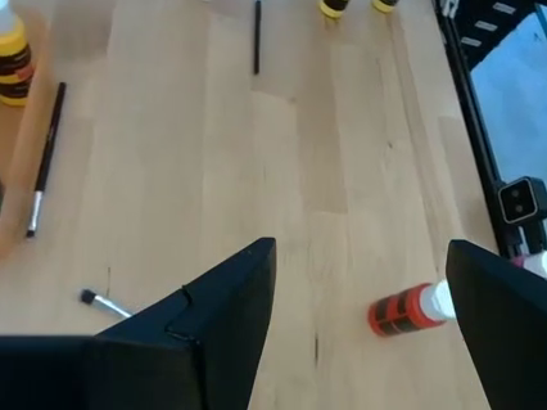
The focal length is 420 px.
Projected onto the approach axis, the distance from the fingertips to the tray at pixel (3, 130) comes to 22.4 centimeters.
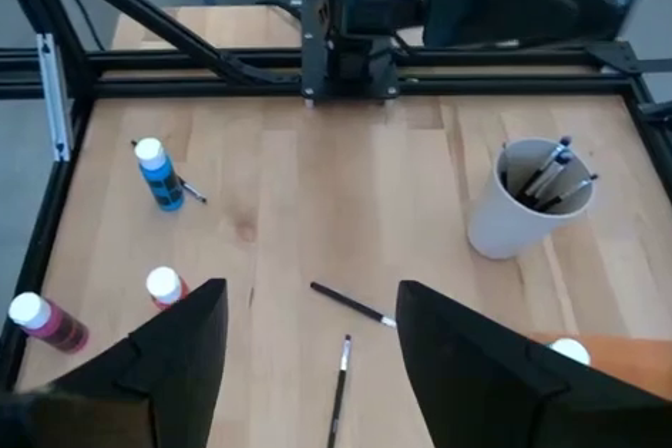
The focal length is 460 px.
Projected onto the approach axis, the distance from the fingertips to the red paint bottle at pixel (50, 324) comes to 25.4 centimeters.
